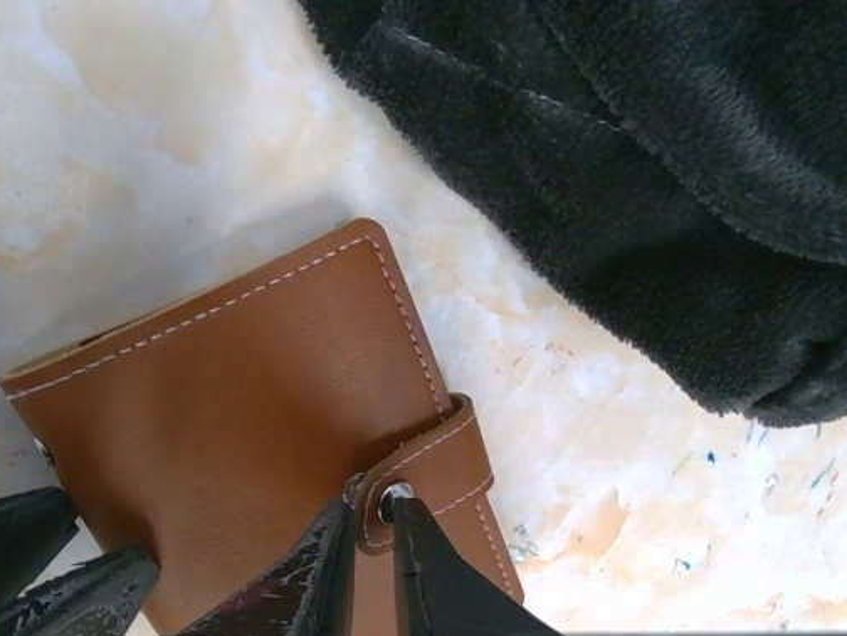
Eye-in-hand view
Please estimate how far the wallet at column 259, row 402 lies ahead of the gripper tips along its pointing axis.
1.3 cm
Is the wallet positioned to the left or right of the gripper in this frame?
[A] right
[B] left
B
